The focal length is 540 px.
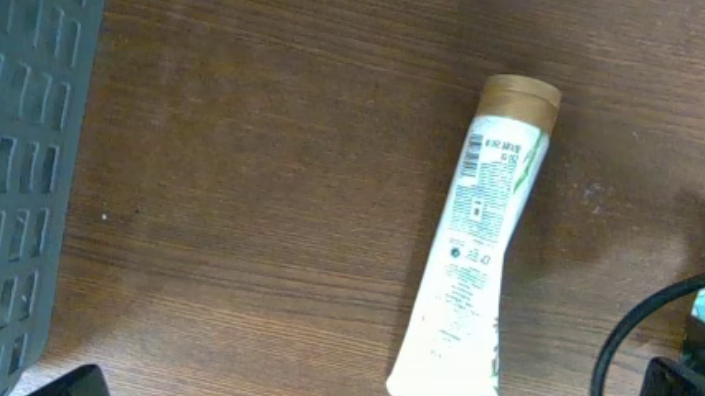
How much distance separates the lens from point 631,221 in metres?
0.35

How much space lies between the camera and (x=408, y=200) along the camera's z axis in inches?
13.98

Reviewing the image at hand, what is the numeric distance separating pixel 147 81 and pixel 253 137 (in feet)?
0.26

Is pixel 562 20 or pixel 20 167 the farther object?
pixel 562 20

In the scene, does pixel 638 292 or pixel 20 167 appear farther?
pixel 638 292

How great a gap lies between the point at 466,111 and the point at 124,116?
0.23 m

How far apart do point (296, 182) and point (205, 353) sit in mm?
128

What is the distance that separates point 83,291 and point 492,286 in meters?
0.26

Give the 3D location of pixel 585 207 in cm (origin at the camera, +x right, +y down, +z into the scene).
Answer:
(15.6, 0.6, 35.2)

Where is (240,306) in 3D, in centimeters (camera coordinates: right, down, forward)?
(-7.4, 7.1, 35.7)

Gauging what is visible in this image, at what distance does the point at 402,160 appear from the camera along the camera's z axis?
35.6cm

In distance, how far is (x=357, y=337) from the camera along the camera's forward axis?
35.4cm

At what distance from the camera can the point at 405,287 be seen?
1.162 feet

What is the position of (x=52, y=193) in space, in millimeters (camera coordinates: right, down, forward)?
(-180, -2, 330)

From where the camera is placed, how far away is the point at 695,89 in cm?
35.1

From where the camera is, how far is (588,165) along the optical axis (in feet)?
1.16

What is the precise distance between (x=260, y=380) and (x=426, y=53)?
24.4cm

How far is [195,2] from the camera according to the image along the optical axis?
1.189ft

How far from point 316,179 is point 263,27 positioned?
0.11 metres

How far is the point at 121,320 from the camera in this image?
36.0cm
